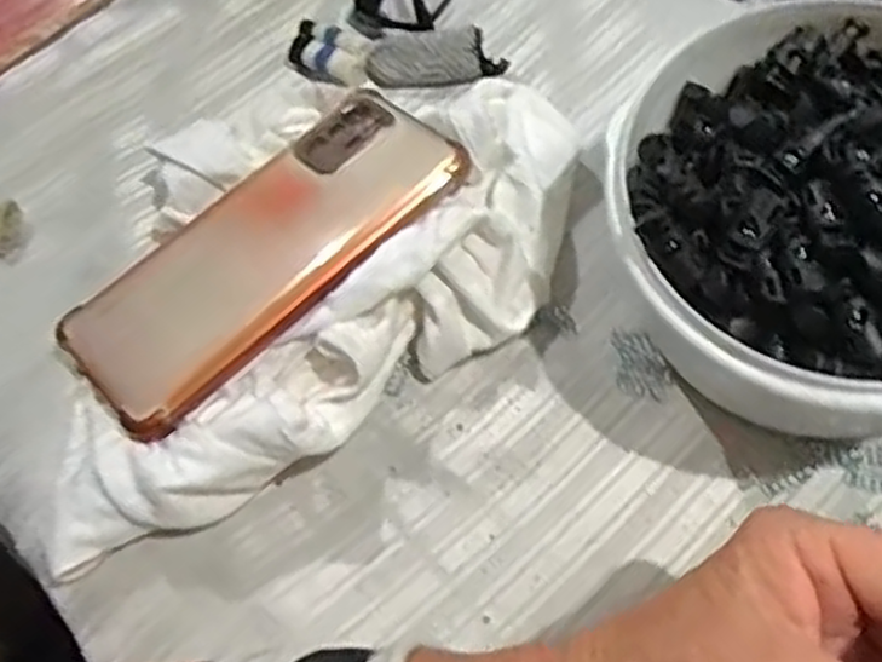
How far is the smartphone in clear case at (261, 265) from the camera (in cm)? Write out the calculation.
Edge pixels: (97, 392), (416, 118)
Real size ≈ 16.4 cm
Size in the image = √((416 − 97)² + (392 − 118)²) = 421 px
Focal length ≈ 910 px
Depth = focal length × real size / size in the image = 910 × 16.4 / 421 = 35.4 cm
